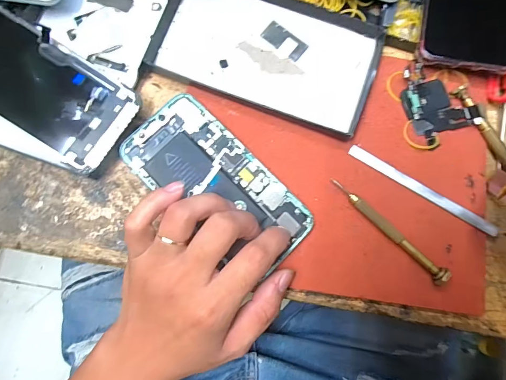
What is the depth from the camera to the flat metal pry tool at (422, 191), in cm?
27.3
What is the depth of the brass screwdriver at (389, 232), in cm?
26.1
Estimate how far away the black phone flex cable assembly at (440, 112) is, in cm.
28.3
